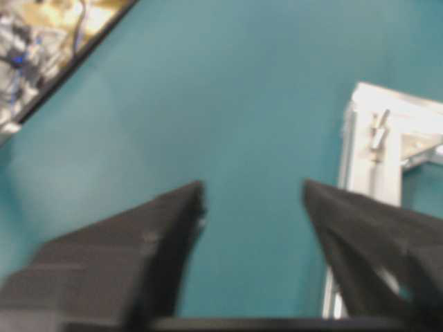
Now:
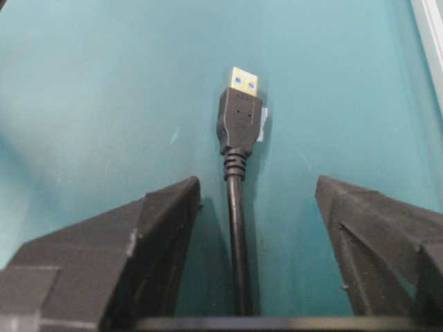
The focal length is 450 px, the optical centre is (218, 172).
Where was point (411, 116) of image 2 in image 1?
[305, 272]
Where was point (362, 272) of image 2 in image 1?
on the gripper
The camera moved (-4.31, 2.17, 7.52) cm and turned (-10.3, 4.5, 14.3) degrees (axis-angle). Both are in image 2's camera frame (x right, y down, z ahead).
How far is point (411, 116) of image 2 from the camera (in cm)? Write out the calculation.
Same point in image 1: (305, 272)
Lens distortion: small
Corrected for the turn = (305, 272) rotated by (10.3, -4.5, -14.3) degrees = (279, 170)
Parallax in x = 279 - 411 = -132 px
Pixels from centre = 279 - 218 = 61 px
Depth = (focal length × move right - pixels from centre × move ahead) / parallax = (450 × (-4.31) - 61 × 7.52) / (-132) = (-1939.5 - 458.72) / (-132) = -2398.22 / (-132) = 18.2 cm
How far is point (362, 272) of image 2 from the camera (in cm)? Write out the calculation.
Same point in image 1: it moves with the camera, so can't triangulate
Estimated depth ≈ 12.7 cm
